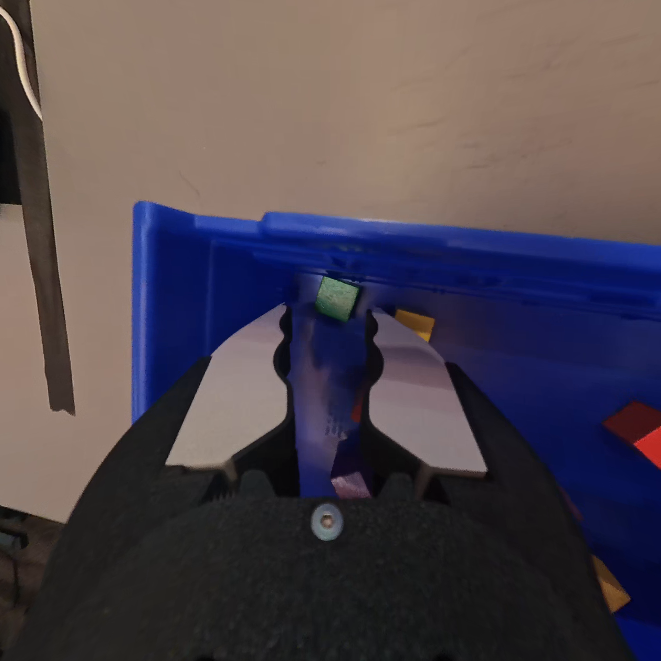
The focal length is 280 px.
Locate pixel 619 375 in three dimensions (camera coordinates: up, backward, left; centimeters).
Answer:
(-2.4, -14.7, -15.3)

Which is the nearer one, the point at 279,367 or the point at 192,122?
the point at 279,367

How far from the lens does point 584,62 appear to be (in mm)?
129

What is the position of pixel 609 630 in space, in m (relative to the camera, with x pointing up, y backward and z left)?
(-0.045, -0.042, -0.042)

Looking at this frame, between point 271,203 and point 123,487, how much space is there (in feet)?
0.50

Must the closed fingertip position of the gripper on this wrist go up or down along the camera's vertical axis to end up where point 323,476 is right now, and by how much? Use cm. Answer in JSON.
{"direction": "down", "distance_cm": 11.2}

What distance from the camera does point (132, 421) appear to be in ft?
0.27

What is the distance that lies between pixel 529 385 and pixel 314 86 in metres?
0.20

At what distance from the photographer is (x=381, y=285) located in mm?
159

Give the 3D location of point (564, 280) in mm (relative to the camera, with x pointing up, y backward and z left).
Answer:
(13, -75, -63)

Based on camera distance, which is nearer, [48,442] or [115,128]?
[115,128]

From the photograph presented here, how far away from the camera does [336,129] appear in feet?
0.50

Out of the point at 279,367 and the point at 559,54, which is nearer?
the point at 279,367

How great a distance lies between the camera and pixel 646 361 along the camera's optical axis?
5.65 inches

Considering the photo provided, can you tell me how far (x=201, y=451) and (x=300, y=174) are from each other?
0.15 meters

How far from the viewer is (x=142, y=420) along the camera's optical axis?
0.07 m

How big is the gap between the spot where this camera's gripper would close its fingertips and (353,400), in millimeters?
67

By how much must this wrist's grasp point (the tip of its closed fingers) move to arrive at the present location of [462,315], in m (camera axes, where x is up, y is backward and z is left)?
(-0.001, -0.013, -0.075)

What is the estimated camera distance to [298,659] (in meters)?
0.04

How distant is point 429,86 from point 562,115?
6.5cm

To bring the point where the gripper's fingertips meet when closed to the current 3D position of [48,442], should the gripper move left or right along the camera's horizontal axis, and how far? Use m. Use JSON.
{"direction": "left", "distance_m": 0.239}

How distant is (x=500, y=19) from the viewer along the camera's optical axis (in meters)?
0.13

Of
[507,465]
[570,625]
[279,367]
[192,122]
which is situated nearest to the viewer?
[570,625]

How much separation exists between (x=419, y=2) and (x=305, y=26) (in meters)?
0.06

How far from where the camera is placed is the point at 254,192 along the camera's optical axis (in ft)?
0.55

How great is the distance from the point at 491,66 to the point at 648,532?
0.877ft

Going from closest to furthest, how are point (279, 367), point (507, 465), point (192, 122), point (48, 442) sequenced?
point (507, 465), point (279, 367), point (192, 122), point (48, 442)
